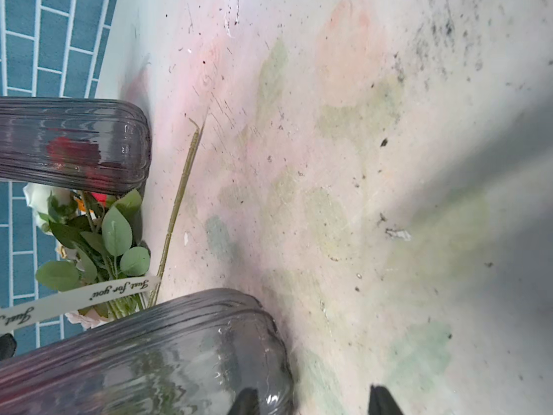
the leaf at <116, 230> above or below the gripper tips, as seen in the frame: above
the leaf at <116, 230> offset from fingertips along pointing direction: 27.7 cm
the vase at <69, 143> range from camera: 34.5 cm
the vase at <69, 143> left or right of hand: left
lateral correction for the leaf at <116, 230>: left
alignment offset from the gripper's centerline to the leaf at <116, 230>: left: 21.7 cm, then down: 10.5 cm
